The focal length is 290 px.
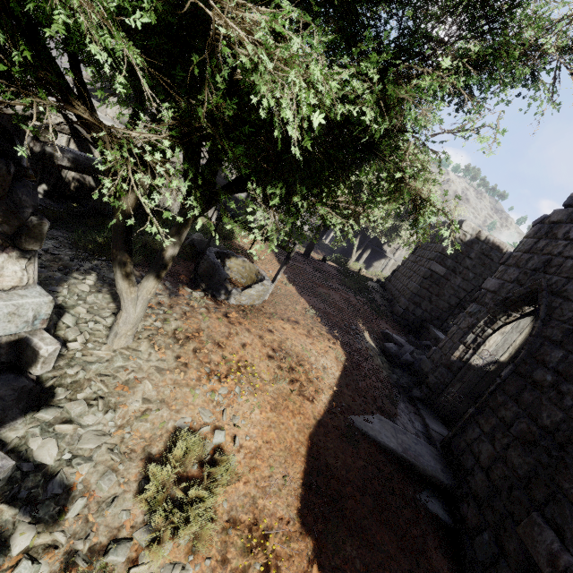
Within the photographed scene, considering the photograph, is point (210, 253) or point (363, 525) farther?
point (210, 253)

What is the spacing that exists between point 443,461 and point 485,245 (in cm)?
991

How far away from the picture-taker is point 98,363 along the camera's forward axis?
3910 millimetres

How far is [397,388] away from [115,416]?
7257 mm

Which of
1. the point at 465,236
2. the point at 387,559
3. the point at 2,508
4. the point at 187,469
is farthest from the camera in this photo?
the point at 465,236

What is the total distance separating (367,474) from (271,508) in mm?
1918

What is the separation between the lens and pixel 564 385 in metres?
4.60

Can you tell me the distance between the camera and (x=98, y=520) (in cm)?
279

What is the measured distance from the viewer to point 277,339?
6.08 metres

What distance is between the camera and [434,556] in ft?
13.9

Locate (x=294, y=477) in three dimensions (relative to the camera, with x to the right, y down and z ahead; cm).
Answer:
(11, 267, 400)

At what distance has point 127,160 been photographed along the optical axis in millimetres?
1889

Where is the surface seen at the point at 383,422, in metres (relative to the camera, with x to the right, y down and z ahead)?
(2.05, 2.86, 6.04)

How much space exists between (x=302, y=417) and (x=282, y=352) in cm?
131

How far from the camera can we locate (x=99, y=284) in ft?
17.3

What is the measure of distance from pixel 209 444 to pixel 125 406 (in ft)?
3.88

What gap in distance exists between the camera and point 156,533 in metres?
2.79

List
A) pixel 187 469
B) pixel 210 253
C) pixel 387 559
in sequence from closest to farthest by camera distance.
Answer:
pixel 187 469
pixel 387 559
pixel 210 253

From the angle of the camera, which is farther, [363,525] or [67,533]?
[363,525]

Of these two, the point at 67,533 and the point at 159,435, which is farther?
the point at 159,435

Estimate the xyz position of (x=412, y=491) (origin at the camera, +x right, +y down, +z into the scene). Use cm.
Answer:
(221, 359, 503)

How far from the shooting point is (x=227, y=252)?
823 centimetres

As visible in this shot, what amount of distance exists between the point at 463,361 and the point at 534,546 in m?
4.28
